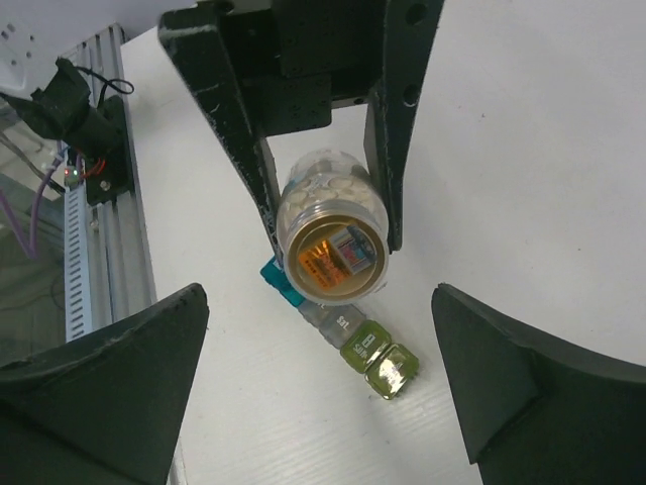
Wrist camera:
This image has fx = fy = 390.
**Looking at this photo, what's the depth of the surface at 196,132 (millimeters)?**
Roughly 536 millimeters.

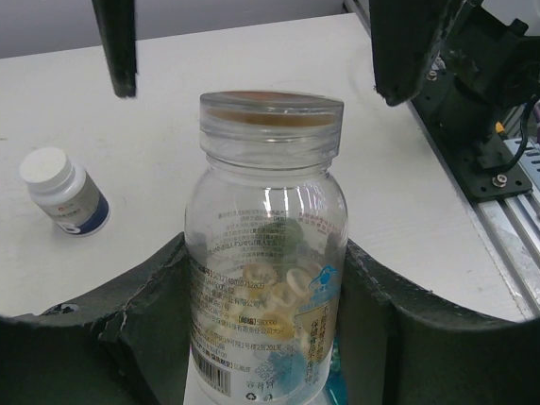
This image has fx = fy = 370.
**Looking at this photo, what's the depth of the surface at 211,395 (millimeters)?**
Roughly 120 millimeters.

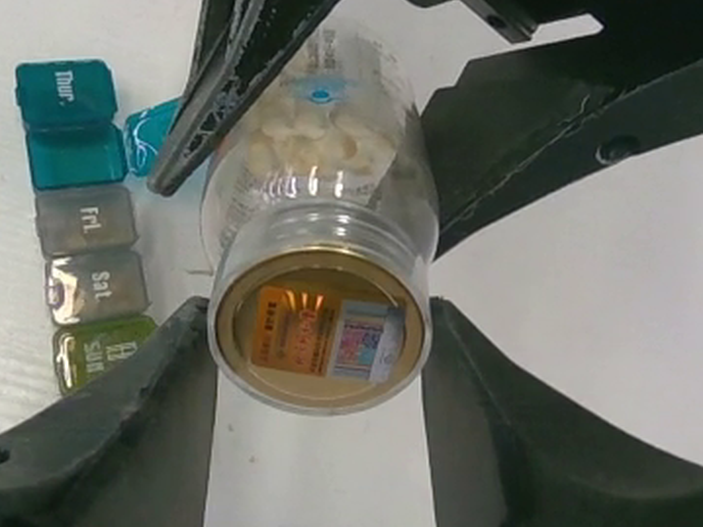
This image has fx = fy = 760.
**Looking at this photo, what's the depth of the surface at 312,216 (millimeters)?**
Roughly 129 millimeters.

